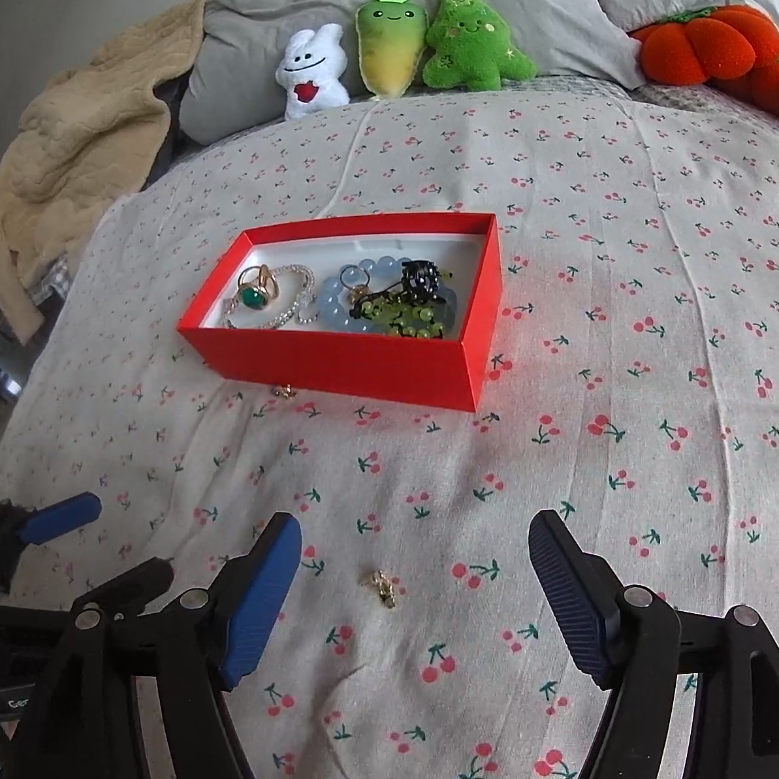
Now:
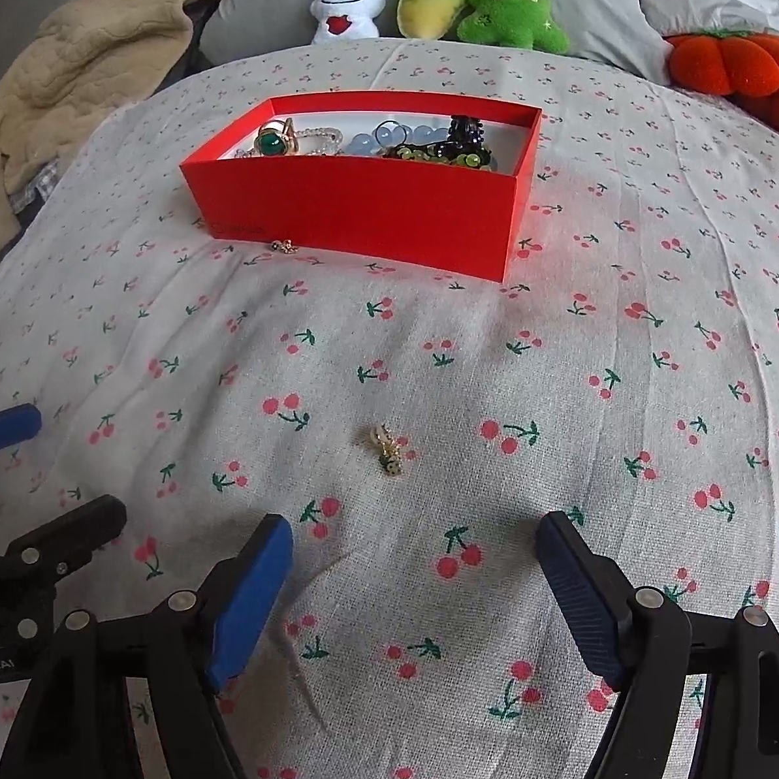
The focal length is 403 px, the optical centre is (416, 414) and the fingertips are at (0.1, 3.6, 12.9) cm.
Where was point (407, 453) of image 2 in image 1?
[399, 590]
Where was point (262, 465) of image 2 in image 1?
[294, 604]
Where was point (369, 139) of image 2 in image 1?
[338, 281]
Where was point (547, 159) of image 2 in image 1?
[516, 247]
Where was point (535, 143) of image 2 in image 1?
[494, 252]
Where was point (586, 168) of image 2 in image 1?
[556, 249]
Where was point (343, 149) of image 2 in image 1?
[316, 297]
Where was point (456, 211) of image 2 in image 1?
[418, 370]
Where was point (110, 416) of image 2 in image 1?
[170, 560]
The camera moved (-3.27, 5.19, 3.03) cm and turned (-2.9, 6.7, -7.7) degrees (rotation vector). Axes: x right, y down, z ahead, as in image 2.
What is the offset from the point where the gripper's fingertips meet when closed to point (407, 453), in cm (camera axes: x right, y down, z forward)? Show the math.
In image 1: (399, 590)
Lens distortion: too large to triangulate
Depth by eye: about 12.9 cm
Right of the camera = (x - centre x) * depth / focal length = (407 - 416) * 12.9 / 403 = -0.3 cm
Down from the camera = (y - centre y) * depth / focal length = (453 - 414) * 12.9 / 403 = 1.2 cm
Offset = (right, down, depth) - fingertips = (-0.3, 1.2, 12.9) - (0.1, 3.6, 12.9) = (-0.4, -2.4, 0.0) cm
Would closing now pinch that exact spot? no
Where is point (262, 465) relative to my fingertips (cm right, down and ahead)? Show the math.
In image 1: (294, 604)
Lens distortion: too large to triangulate
Depth by eye: about 12.9 cm
Right of the camera: about -5.2 cm
Down from the camera: about 1.8 cm
Offset = (right, down, depth) - fingertips = (-5.2, 1.8, 12.9) - (0.1, 3.6, 12.9) = (-5.3, -1.8, 0.0) cm
Would closing now pinch that exact spot? no
